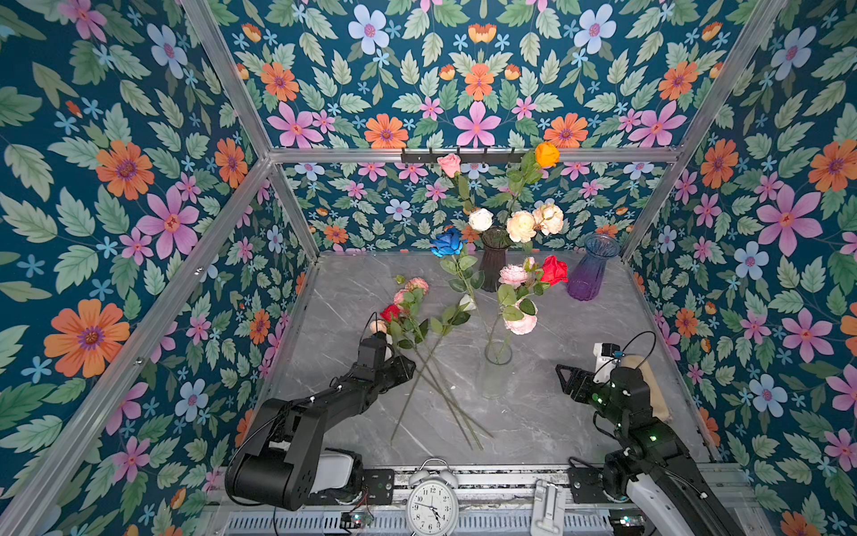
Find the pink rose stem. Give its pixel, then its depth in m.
(450, 164), 0.845 m
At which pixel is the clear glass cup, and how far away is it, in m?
(498, 355), 0.789 m
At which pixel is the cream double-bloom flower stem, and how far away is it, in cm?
(522, 225), 77.6 cm
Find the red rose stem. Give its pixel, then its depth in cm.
(554, 271), 59.5 cm
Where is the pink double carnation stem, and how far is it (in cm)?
(519, 313), 64.0 cm
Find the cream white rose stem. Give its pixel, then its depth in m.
(460, 312), 1.027 m
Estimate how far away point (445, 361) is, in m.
0.95
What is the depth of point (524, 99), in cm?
84.3
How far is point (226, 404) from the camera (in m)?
0.81
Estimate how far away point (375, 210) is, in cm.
111.7
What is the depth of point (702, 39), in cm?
75.2
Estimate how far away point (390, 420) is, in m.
0.85
